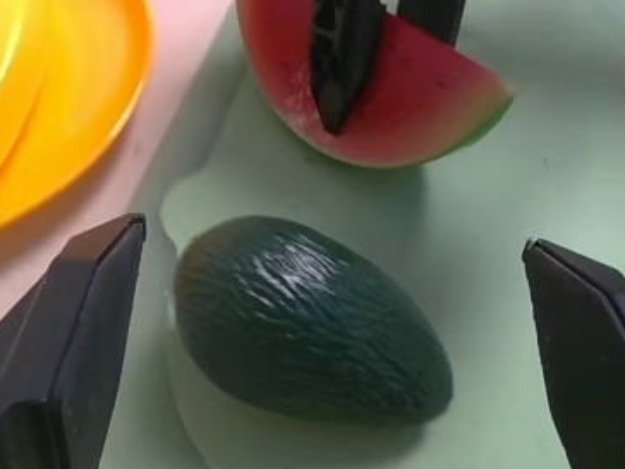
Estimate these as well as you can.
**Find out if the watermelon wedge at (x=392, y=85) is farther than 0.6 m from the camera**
No

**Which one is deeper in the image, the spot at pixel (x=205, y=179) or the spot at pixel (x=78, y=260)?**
The spot at pixel (x=205, y=179)

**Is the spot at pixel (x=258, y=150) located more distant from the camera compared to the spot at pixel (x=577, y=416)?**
Yes

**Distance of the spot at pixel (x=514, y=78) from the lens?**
About 0.323 m

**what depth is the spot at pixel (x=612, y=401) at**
About 0.096 m

